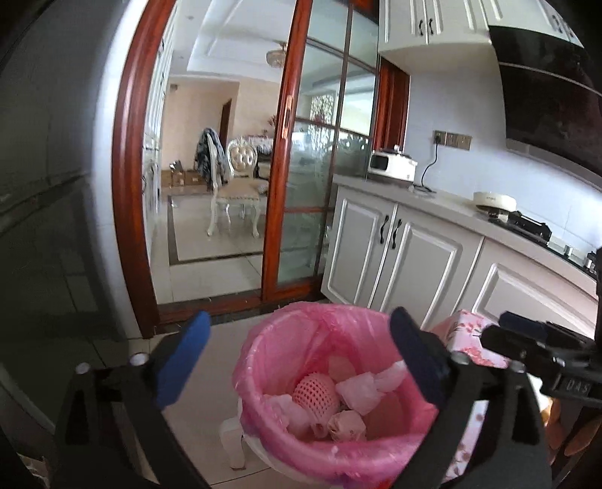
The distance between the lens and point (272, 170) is 108.0 cm.
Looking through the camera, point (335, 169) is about 131.9 cm away.
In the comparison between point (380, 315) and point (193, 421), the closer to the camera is point (380, 315).
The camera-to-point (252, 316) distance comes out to 126.1 cm.
